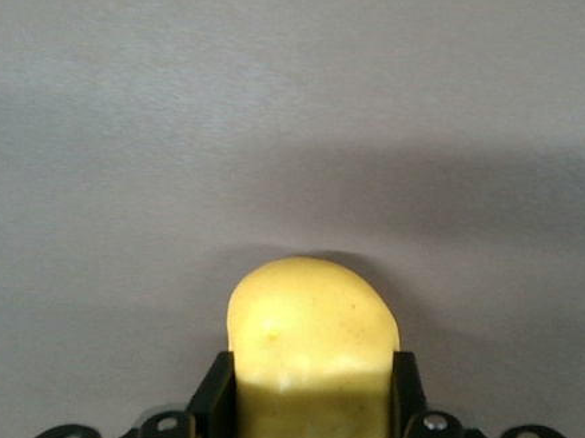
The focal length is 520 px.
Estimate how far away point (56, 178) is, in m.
0.18
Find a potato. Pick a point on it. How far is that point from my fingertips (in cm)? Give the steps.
Where the fingertips would meet: pixel (316, 402), depth ~ 16.4 cm
Potato: pixel (313, 334), depth ~ 13.6 cm
Ahead = object depth - fingertip depth = 13.6 - 16.4 = -2.8 cm
Right of the fingertips ~ 0.1 cm
Down from the fingertips ~ -2.9 cm
Distance = sqrt(ahead**2 + right**2 + down**2) = sqrt((-2.8)**2 + 0.1**2 + (-2.9)**2) = 4.0 cm
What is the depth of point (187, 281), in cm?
18.0
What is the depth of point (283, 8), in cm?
16.9
